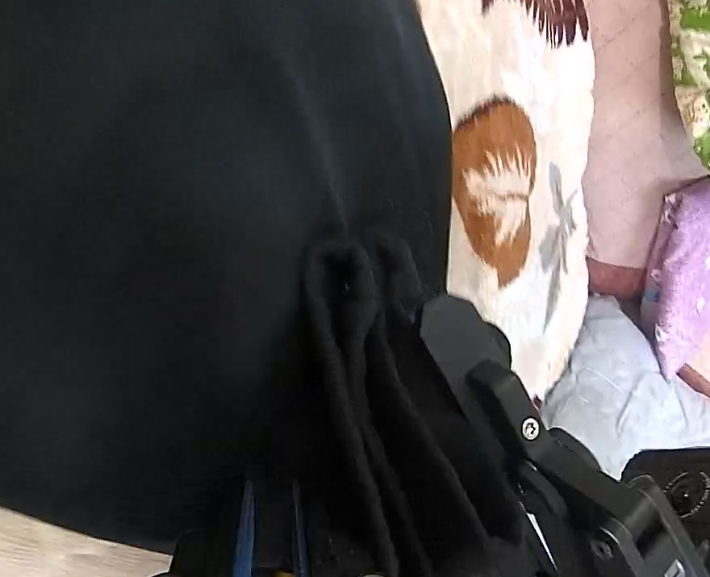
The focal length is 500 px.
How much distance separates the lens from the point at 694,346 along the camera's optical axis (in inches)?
21.49

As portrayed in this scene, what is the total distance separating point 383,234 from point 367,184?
0.014 m

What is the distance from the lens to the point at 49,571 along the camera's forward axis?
8.4cm

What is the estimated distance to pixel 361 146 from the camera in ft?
0.392

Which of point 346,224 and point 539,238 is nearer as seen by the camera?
point 346,224

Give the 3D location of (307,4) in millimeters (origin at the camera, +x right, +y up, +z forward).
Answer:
(-7, 61, 93)

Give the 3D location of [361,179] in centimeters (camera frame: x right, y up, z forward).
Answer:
(0.2, 2.7, 12.3)

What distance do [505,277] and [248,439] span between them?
235mm

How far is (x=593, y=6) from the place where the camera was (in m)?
0.337

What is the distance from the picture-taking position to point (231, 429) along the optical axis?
103 mm

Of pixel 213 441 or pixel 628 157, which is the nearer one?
pixel 213 441

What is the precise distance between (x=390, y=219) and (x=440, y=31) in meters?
0.094

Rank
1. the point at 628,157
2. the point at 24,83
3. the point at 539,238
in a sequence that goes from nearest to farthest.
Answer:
the point at 24,83, the point at 539,238, the point at 628,157

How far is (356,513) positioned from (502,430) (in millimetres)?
40

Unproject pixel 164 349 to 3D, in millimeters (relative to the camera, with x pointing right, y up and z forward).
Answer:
(-36, -11, 89)

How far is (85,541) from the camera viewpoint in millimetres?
93

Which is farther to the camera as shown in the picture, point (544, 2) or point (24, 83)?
point (544, 2)

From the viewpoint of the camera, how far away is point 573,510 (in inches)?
3.99

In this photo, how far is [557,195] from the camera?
39.3 centimetres

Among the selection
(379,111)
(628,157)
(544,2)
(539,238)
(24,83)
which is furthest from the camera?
(628,157)

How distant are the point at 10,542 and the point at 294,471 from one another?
0.223 feet

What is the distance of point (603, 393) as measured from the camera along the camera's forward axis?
1.698 ft

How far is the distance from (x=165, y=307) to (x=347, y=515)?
0.058 m
